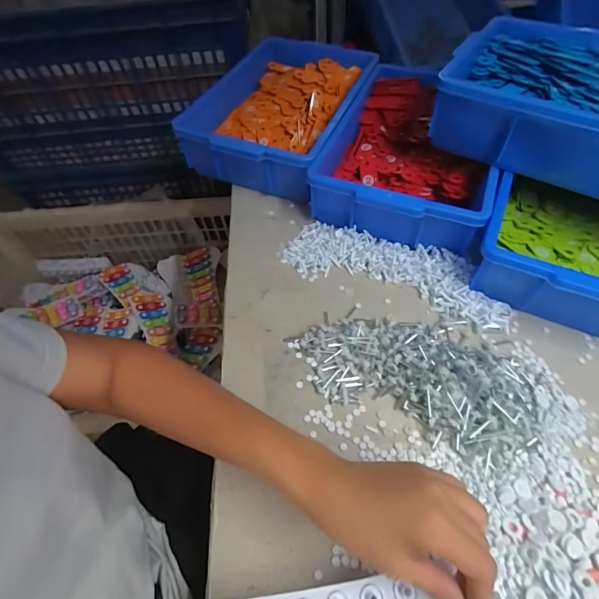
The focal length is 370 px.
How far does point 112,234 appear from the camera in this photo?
43.53 inches

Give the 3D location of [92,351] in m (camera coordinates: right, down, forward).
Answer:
(-0.201, 0.049, 0.360)

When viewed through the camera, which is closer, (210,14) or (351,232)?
(351,232)

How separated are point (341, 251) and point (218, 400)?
0.907ft

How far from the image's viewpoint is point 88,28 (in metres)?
0.788

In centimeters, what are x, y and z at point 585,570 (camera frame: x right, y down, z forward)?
(23.7, 22.4, 31.9)

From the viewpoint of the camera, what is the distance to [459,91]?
1.469 feet

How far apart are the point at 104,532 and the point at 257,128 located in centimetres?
63.1

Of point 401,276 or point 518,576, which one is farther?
point 401,276

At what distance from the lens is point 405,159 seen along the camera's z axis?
22.97 inches

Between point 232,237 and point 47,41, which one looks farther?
point 47,41

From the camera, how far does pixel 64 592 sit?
0.291m

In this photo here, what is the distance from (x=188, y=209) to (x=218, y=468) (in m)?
0.826

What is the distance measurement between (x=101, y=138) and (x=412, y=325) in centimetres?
106.7

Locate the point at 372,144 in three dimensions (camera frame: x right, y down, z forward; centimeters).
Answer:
(12.3, -26.6, 61.2)

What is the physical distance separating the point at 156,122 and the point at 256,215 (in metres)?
0.673

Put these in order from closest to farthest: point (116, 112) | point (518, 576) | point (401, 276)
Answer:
point (518, 576) < point (401, 276) < point (116, 112)

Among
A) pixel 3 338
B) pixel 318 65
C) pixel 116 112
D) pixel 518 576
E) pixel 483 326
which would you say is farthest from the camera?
pixel 116 112

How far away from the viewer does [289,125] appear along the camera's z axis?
0.673 meters

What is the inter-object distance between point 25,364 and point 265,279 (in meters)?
0.295

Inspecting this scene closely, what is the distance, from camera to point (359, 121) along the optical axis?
0.628 meters

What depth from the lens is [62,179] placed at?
116.7 centimetres

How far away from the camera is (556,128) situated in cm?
41.9
